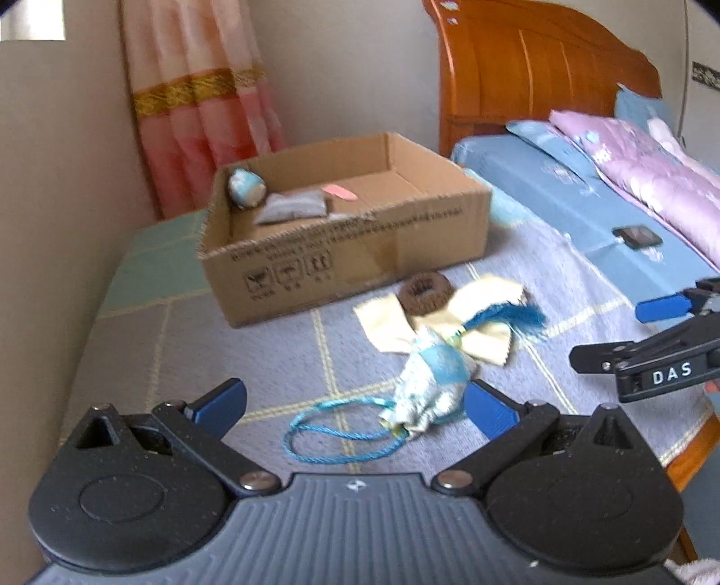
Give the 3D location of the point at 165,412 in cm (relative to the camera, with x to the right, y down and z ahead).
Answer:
(-5.5, 3.2, 8.2)

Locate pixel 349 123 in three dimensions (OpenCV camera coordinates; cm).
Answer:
(-2.4, -64.1, 108.2)

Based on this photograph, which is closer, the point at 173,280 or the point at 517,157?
the point at 173,280

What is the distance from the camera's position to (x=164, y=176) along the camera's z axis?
2.021 feet

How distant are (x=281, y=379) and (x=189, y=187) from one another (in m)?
0.614

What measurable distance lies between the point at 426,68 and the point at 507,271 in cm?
109.1

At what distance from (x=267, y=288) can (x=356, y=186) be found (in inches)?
9.88

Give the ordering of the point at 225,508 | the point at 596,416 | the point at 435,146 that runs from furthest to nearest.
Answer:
1. the point at 435,146
2. the point at 596,416
3. the point at 225,508

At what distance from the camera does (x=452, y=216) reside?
0.273 m

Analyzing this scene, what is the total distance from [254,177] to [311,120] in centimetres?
79.1

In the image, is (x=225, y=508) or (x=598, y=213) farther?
(x=598, y=213)

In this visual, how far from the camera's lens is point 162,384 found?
236 mm

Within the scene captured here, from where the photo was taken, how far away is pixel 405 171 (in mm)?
443

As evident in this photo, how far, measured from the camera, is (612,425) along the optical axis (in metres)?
0.072

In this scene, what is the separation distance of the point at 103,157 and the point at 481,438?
63.1 cm

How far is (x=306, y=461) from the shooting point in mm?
189

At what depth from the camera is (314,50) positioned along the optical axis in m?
0.875

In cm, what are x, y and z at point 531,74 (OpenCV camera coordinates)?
(67.5, -87.6, 93.8)

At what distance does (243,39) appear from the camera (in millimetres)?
556

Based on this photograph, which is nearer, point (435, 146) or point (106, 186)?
point (106, 186)

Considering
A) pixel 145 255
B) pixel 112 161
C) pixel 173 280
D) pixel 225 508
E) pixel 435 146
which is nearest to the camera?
pixel 225 508

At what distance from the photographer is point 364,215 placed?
0.248m
